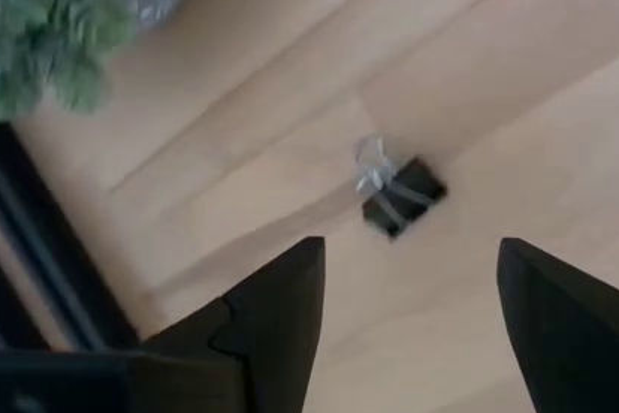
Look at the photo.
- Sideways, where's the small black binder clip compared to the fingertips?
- 9mm right.
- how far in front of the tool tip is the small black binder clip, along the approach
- 88mm.
